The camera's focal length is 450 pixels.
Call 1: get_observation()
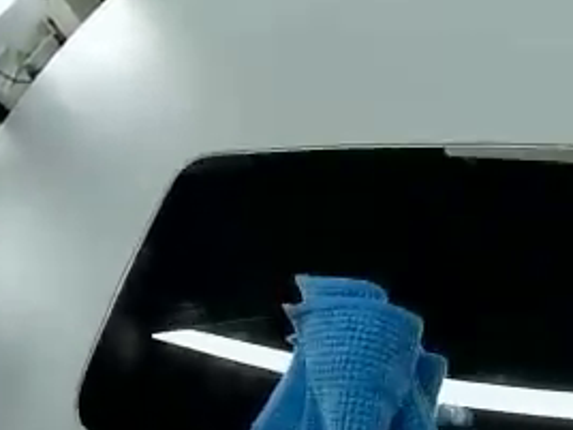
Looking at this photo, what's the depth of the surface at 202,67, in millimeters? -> about 342mm
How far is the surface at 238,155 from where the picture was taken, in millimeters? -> about 241mm
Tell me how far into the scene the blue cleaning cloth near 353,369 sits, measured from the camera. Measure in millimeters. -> about 101mm
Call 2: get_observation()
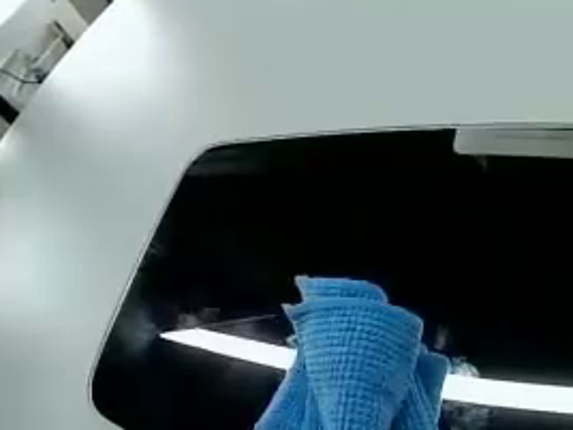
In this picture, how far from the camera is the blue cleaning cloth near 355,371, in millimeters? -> about 101mm
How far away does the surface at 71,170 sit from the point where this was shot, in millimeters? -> about 376mm
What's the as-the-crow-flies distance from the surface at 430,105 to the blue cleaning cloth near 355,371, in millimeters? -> about 141mm
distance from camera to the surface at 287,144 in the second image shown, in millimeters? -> about 227mm
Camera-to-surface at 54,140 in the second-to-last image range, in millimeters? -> about 434mm
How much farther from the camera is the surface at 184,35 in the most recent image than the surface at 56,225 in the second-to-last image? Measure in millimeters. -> 112mm
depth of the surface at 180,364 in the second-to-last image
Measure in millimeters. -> about 178mm
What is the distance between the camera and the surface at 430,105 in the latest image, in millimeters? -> about 198mm
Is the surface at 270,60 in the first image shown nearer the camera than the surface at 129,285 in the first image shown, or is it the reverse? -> the surface at 129,285 in the first image shown
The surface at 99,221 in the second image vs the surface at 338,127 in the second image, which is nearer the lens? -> the surface at 338,127 in the second image
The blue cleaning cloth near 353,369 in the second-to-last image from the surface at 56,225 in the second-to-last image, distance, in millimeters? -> about 290mm
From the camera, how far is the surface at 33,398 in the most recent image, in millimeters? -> about 230mm
